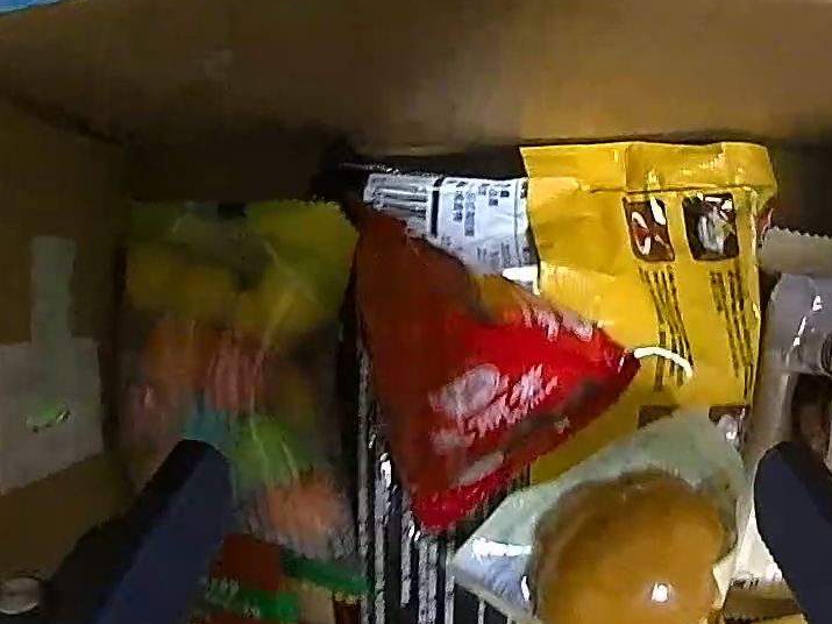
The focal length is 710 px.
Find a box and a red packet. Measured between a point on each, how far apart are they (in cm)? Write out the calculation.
Box: at (28, 123), depth ≈ 12.1 cm
Red packet: at (486, 370), depth ≈ 13.5 cm
Gap in the image plane ≈ 10.4 cm
Depth gap = 13.5 - 12.1 = 1.4 cm
Total distance = sqrt(gap in the image plane^2 + depth gap^2) = sqrt(10.4^2 + 1.4^2) = 10.5 cm
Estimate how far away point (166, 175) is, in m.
0.17
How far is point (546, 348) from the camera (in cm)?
13.8
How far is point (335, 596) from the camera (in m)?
0.15
